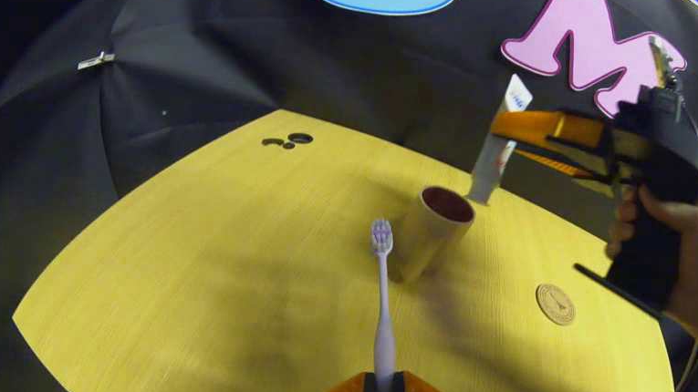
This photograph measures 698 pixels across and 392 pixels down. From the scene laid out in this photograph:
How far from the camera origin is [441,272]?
1.216ft

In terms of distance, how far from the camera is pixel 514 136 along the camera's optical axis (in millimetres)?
238

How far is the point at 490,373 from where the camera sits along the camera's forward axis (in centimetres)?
24.3

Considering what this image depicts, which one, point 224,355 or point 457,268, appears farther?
point 457,268

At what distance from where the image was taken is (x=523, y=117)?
229 mm

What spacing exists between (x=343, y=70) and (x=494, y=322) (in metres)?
0.58

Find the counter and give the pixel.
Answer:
[188,279]

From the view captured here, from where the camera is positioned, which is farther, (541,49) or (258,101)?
(258,101)

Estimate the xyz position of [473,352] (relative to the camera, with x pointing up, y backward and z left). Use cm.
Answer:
(-19.9, -26.6, -14.0)

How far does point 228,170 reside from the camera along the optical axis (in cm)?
46.4

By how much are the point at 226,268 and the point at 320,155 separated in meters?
0.34

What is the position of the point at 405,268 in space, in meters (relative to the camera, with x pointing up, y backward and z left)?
(-0.099, -0.337, -0.068)

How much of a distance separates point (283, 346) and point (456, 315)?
0.692 ft

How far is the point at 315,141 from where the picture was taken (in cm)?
61.9

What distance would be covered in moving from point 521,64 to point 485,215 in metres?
0.35

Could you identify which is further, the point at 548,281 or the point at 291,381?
the point at 548,281

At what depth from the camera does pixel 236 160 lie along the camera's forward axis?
49.6 centimetres

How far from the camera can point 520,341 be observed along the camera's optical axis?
0.29 m
